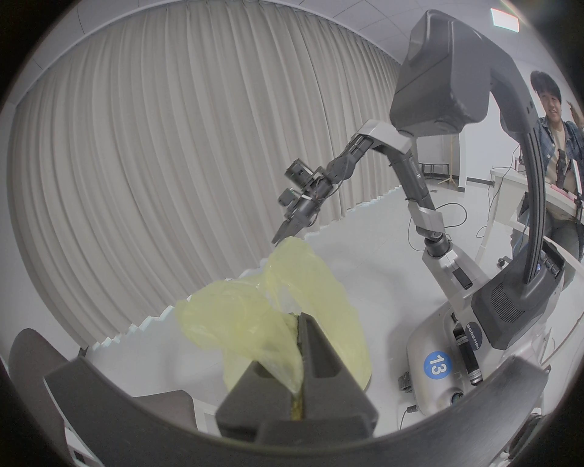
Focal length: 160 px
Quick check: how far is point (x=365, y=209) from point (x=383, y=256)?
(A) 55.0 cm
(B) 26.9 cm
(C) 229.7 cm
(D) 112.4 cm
(D) 112.4 cm
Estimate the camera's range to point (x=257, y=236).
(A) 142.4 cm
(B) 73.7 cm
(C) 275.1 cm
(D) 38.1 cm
(A) 142.4 cm
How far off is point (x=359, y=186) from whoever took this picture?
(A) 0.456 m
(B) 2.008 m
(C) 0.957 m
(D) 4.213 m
(B) 2.008 m
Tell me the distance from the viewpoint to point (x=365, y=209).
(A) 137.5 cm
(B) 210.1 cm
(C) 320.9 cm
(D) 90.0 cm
(B) 210.1 cm
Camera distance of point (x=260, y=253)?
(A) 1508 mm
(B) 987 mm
(A) 1508 mm
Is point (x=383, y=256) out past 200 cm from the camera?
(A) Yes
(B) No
(B) No
